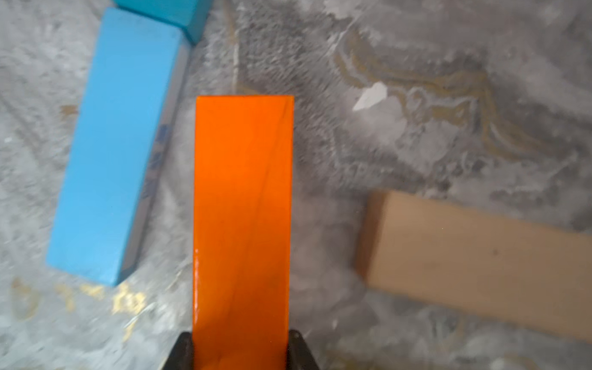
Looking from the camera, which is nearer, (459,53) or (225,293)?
(225,293)

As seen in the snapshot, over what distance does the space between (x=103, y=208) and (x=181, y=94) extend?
0.156ft

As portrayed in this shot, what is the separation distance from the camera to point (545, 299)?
0.104 meters

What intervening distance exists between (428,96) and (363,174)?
0.111ft

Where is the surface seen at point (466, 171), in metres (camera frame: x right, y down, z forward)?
(0.058, -0.004, 0.115)

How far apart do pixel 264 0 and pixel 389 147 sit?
6.7cm

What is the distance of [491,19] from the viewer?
0.114 m

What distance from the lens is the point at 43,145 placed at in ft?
0.317

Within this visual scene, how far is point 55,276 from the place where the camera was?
99mm

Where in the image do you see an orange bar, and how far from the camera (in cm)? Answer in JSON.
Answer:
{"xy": [243, 222], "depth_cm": 8.0}

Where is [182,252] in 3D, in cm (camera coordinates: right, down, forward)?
(-4.4, 2.4, 10.4)

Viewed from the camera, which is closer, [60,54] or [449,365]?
[60,54]

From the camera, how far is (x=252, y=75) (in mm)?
105

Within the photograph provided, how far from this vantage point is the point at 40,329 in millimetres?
99

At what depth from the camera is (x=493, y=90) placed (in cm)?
11.5

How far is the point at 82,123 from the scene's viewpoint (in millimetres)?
85

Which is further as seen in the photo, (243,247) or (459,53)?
(459,53)

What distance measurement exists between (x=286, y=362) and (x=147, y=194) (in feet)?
0.223
